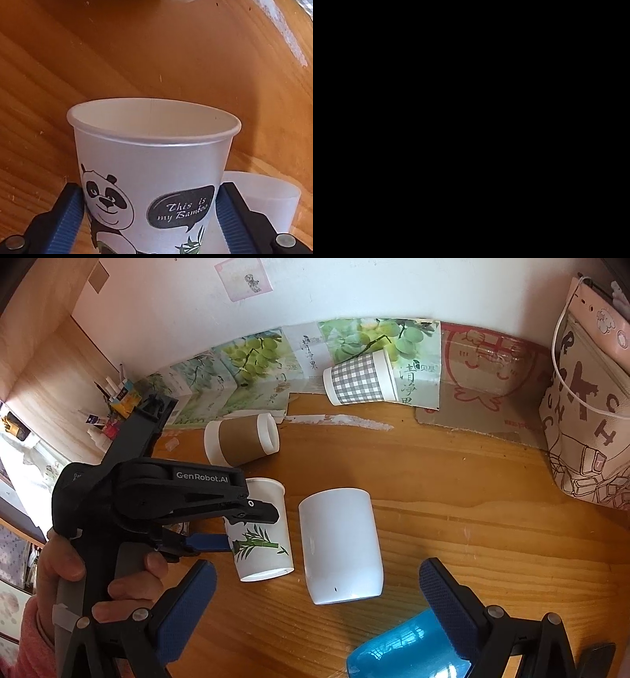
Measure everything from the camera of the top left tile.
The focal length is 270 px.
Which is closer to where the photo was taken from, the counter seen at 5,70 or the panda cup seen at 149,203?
panda cup
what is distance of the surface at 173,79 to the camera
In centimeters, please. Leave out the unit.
15.5
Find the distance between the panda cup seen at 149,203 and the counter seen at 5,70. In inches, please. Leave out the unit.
3.6
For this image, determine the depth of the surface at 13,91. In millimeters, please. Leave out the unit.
118
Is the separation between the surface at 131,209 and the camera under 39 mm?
No
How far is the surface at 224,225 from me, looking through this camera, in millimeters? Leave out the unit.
103
